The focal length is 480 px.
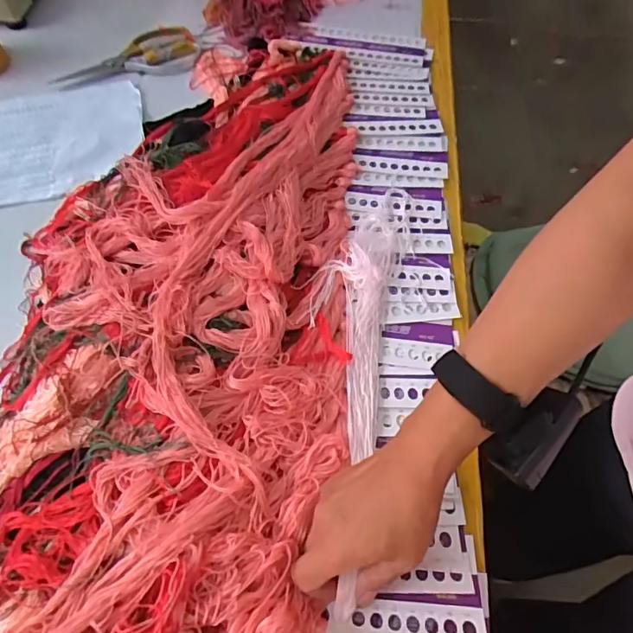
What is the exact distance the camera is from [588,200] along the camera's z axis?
0.285 meters

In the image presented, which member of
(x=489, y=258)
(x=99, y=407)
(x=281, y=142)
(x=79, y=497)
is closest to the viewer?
(x=79, y=497)

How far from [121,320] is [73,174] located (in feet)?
0.902

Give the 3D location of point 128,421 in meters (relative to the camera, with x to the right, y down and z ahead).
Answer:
(-0.163, 0.091, 0.419)

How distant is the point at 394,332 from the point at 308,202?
7.33 inches

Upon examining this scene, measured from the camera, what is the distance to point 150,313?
452 millimetres

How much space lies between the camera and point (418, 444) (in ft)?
1.062

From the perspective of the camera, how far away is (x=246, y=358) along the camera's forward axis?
44.4 centimetres

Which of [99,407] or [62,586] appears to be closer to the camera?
[62,586]

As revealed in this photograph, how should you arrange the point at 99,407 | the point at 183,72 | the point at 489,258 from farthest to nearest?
the point at 489,258 > the point at 183,72 > the point at 99,407

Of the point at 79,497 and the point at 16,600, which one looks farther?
the point at 79,497

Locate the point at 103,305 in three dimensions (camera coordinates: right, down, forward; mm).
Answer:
(-201, -10, 456)

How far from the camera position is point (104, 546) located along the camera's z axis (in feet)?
1.142

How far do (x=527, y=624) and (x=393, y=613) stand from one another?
43.2 centimetres

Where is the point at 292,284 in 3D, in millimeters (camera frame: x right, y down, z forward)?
(-25, -34, 515)

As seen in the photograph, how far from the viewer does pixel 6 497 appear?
38.5cm

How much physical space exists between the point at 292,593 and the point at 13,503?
230 millimetres

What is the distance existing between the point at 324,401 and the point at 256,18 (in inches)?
25.96

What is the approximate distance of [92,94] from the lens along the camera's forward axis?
70.4 centimetres

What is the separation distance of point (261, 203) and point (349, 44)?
41.5cm

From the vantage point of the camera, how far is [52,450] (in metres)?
0.413

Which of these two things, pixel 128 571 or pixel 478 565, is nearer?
pixel 128 571

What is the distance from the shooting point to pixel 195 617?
0.328 meters
